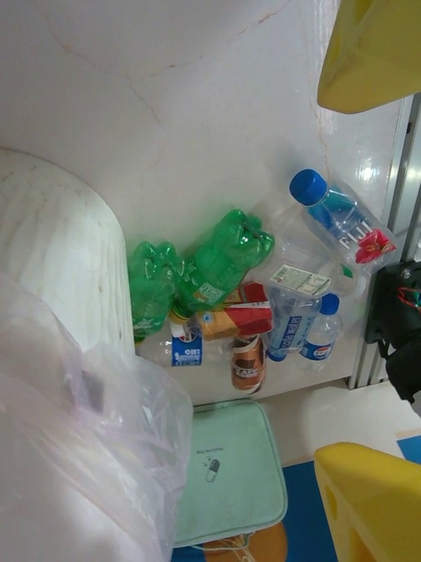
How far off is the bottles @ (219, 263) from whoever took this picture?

Around 356 millimeters.

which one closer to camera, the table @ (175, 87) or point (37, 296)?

Point (37, 296).

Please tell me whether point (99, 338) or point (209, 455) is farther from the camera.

Point (209, 455).

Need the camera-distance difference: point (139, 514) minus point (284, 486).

Around -465 millimeters.

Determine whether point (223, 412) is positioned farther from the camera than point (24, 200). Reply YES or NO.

YES.

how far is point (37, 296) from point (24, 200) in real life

Around 100 millimeters.

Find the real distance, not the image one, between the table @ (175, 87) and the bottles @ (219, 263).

Around 163 millimeters.

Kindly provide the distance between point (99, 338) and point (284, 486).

Around 577 millimeters.

